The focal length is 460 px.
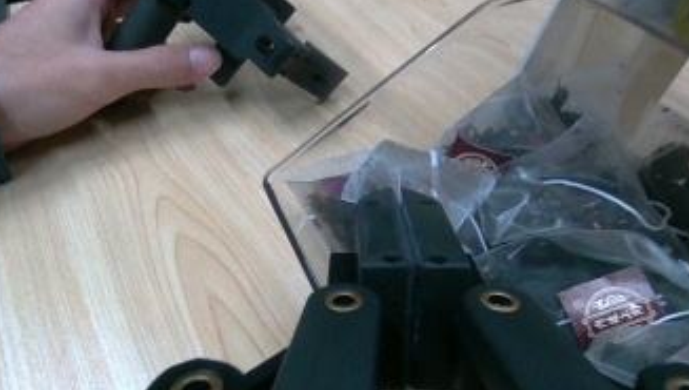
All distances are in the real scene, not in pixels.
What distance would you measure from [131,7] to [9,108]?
83mm

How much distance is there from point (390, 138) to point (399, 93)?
45 millimetres

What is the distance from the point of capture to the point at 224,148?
0.264 m

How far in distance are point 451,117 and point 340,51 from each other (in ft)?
0.322

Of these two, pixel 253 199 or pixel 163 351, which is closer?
pixel 163 351

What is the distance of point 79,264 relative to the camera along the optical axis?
0.682 ft

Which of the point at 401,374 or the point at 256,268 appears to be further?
the point at 256,268

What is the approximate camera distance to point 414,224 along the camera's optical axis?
0.314 feet

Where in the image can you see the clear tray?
(310, 226)

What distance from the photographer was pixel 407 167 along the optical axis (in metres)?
0.137

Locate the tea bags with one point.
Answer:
(536,218)

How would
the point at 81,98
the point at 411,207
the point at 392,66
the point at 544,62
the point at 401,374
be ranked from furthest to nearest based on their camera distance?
1. the point at 392,66
2. the point at 81,98
3. the point at 544,62
4. the point at 411,207
5. the point at 401,374

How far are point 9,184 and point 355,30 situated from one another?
25.0 centimetres

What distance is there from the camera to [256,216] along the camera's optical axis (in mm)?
232

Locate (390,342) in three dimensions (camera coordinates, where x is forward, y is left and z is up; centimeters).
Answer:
(8.2, -0.8, -2.7)

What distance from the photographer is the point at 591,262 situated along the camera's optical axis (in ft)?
0.307

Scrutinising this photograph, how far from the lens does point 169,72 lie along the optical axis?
24.8 cm

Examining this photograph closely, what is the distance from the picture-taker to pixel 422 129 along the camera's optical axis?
291 millimetres

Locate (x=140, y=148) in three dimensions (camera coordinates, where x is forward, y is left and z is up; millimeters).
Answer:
(261, 116, 26)
